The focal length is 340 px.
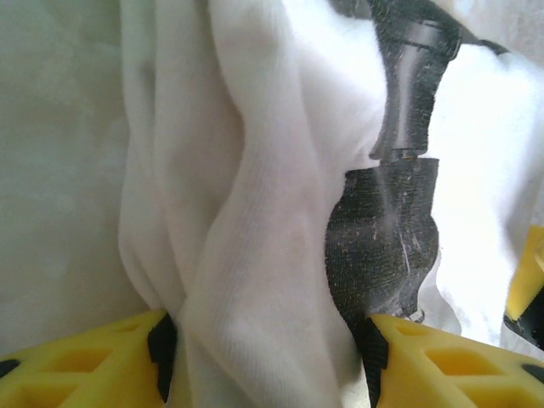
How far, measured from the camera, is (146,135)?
0.086 metres

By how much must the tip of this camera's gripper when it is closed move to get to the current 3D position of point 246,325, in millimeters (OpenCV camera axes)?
(-5, -8, -21)

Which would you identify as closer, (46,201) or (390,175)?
(46,201)

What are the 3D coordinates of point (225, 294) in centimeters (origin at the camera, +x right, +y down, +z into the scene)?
(-0.9, 1.9, 7.3)

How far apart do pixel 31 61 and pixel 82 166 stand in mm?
25

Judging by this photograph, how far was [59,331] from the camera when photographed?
3.32 inches

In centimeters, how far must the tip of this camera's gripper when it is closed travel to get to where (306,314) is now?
1.8

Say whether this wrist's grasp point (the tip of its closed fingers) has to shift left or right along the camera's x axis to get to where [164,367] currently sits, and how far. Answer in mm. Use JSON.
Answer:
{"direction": "left", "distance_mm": 27}

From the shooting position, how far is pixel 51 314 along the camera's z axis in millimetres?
83

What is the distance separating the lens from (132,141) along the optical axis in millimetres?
88

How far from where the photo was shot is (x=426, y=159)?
0.114m

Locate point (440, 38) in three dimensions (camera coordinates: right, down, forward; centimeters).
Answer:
(5.4, -5.2, 10.3)

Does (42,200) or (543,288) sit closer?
(42,200)

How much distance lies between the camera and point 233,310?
0.073 m

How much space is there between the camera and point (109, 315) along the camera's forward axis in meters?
0.091

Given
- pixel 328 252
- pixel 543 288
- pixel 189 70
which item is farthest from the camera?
pixel 543 288

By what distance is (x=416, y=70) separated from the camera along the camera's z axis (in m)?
0.102

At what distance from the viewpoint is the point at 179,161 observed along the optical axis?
73 millimetres

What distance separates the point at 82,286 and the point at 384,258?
8.6cm

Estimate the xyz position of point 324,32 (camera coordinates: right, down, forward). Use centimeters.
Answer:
(1.5, -4.5, 8.6)

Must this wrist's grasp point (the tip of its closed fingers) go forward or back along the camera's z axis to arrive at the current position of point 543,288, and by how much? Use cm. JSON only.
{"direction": "forward", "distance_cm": 8.4}

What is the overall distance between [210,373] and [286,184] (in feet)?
0.151

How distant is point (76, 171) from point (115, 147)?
0.037ft

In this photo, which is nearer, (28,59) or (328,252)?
(28,59)

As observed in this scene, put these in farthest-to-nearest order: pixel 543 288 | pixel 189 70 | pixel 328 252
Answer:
pixel 543 288
pixel 328 252
pixel 189 70

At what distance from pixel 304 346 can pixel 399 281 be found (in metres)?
0.045

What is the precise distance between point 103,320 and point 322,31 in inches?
3.81
